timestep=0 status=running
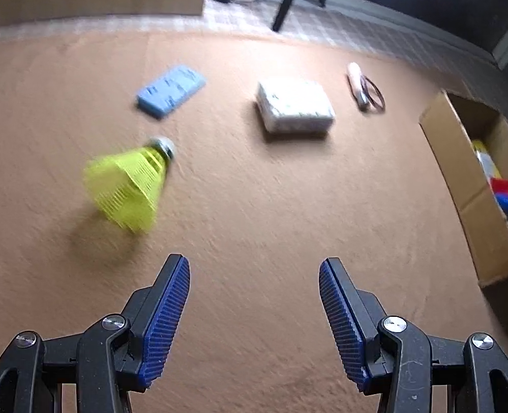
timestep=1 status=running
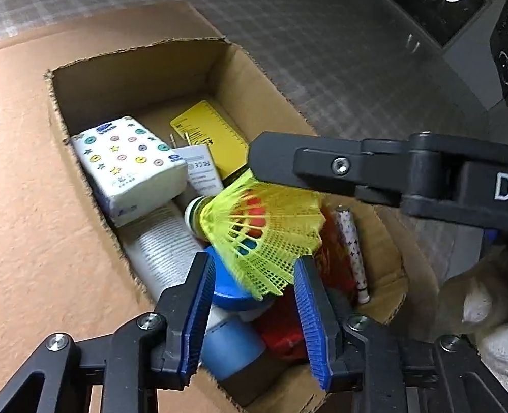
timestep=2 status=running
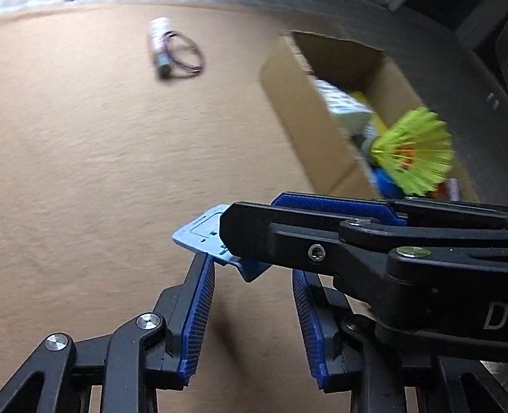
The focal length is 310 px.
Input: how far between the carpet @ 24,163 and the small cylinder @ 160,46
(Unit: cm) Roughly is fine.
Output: approximately 16 cm
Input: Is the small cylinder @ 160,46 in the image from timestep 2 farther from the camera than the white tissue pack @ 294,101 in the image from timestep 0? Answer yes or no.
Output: no
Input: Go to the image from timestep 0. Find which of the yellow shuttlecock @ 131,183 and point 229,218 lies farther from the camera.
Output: point 229,218
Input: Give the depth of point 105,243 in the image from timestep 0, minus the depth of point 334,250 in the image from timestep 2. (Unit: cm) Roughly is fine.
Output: 14 cm
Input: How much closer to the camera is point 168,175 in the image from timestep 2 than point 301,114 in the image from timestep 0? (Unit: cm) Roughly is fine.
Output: 7 cm
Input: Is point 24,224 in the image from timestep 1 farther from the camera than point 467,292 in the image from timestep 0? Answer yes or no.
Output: no
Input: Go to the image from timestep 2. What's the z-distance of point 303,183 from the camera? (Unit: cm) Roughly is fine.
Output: approximately 27 cm
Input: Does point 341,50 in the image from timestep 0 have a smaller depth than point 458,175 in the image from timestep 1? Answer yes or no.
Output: no
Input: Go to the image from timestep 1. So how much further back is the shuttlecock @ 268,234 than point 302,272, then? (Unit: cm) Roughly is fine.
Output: approximately 5 cm
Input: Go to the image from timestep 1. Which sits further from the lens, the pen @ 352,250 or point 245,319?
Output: the pen @ 352,250
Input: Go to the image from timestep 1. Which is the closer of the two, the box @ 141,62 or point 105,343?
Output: point 105,343
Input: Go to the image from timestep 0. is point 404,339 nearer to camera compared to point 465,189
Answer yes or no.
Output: yes
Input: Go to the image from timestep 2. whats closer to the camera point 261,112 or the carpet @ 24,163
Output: the carpet @ 24,163
